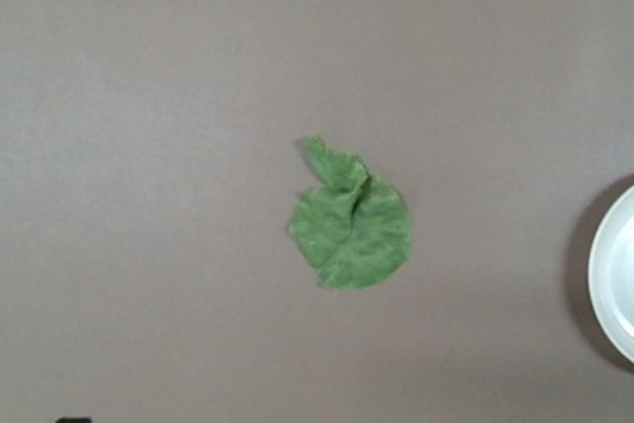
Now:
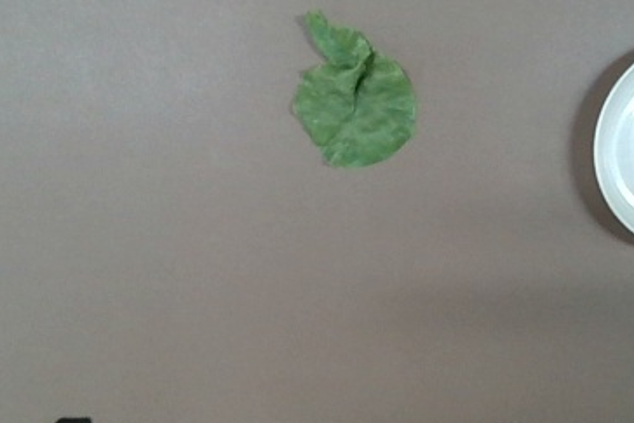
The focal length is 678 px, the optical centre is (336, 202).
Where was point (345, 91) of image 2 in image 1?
[342, 214]
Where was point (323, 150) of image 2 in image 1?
[318, 271]
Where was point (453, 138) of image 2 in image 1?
[449, 261]
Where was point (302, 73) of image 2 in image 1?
[299, 195]
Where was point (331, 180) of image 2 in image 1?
[326, 301]
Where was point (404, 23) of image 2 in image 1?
[401, 148]
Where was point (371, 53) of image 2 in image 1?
[368, 177]
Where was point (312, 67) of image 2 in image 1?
[310, 189]
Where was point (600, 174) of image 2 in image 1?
[594, 300]
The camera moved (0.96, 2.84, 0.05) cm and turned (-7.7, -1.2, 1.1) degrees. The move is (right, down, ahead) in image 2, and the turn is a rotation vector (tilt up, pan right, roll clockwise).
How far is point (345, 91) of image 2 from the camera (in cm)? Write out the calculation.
Match in image 1: (342, 214)
Lens distortion: small
Corrected for the turn = (342, 214) rotated by (7.7, 1.2, -1.1) degrees = (356, 122)
Shift in y = 122 - 91 = 31 px
Pixels from centre = 122 - 202 = -80 px
Depth = (focal length * move down - pixels from centre * move ahead) / shift = (678 * 2.84 - (-80) * 0.05) / 31 = (1925.52 - (-4)) / 31 = 1929.52 / 31 = 62.2 cm
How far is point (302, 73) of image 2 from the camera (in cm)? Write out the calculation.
Match in image 1: (299, 195)
Lens distortion: small
Corrected for the turn = (299, 195) rotated by (7.7, 1.2, -1.1) degrees = (312, 104)
Shift in y = 104 - 73 = 31 px
Pixels from centre = 104 - 202 = -98 px
Depth = (focal length * move down - pixels from centre * move ahead) / shift = (678 * 2.84 - (-98) * 0.05) / 31 = (1925.52 - (-4.9)) / 31 = 1930.42 / 31 = 62.3 cm
